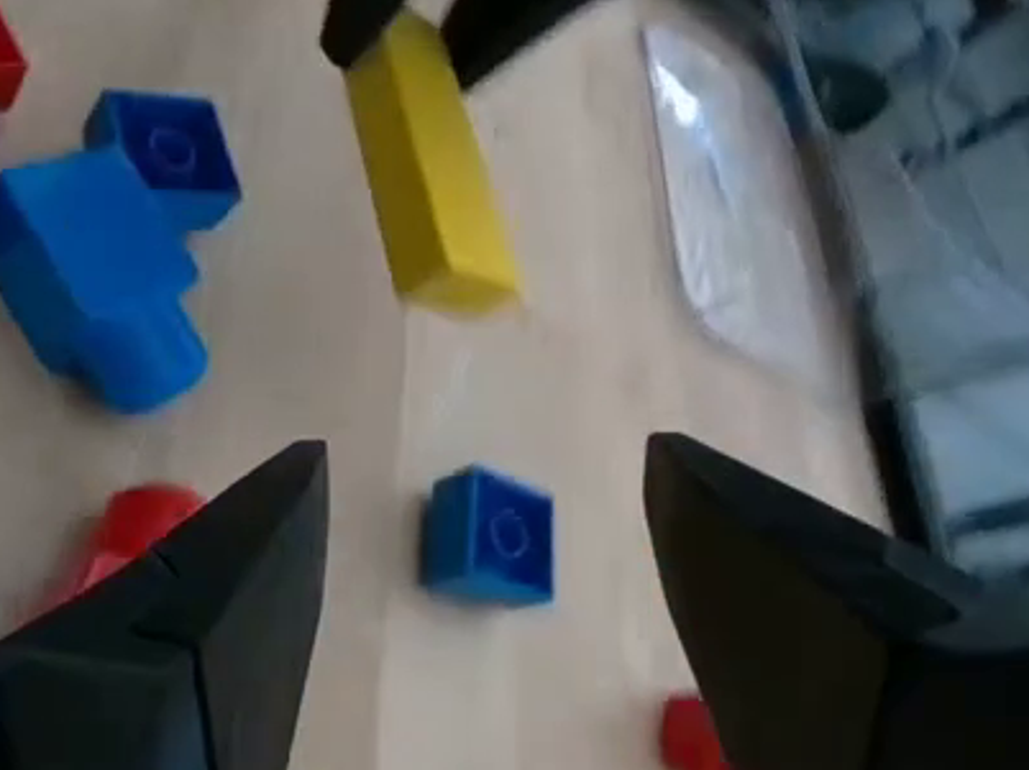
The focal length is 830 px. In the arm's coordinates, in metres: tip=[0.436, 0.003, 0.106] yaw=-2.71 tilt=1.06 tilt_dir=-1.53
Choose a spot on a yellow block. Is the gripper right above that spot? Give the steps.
Yellow block: pixel (446, 241)
Spot straight below the gripper: (162, 632)
Error right in the picture ≈ 0.012 m
Error up in the picture ≈ 0.056 m
Picture right, in the arm's axes = (cos(yaw), sin(yaw)) = (cos(-2.71), sin(-2.71)) = (-0.908, -0.418)
Picture up, in the arm's axes = (-sin(yaw), cos(yaw)) = (0.418, -0.908)
Move = error right × picture right + error up × picture up = 0.012 × (-0.908, -0.418) + 0.056 × (0.418, -0.908) = (0.013, -0.056) m
Goal = tip + move = (0.436, 0.003) + (0.013, -0.056) = (0.449, -0.053) m
Distance to move = √(0.013² + (-0.056)²) = 0.057 m
Lined up (within 0.02 m)? 0.057 ≥ 0.02, so no
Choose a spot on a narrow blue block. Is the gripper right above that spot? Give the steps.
Narrow blue block: pixel (154, 126)
Spot straight below the gripper: (162, 632)
Error right in the picture ≈ -0.032 m
Error up in the picture ≈ 0.118 m
Picture right, in the arm's axes = (cos(yaw), sin(yaw)) = (cos(-2.71), sin(-2.71)) = (-0.908, -0.418)
Picture up, in the arm's axes = (-sin(yaw), cos(yaw)) = (0.418, -0.908)
Move = error right × picture right + error up × picture up = -0.032 × (-0.908, -0.418) + 0.118 × (0.418, -0.908) = (0.078, -0.094) m
Goal = tip + move = (0.436, 0.003) + (0.078, -0.094) = (0.514, -0.091) m
Distance to move = √(0.078² + (-0.094)²) = 0.122 m
Lined up (within 0.02 m)? 0.122 ≥ 0.02, so no
